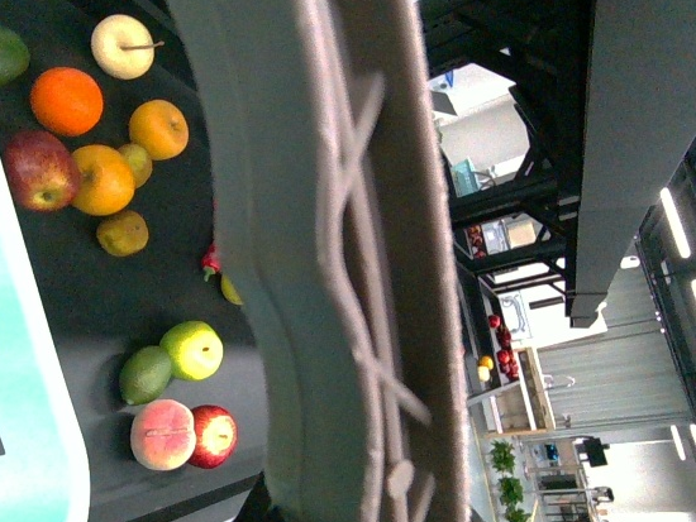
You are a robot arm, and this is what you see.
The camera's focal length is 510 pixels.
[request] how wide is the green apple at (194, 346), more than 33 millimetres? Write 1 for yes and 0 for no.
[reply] 1
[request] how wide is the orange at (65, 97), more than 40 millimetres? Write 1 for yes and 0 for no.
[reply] 1
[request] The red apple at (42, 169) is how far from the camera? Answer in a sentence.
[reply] The photo places the red apple at (42, 169) at a depth of 501 millimetres.
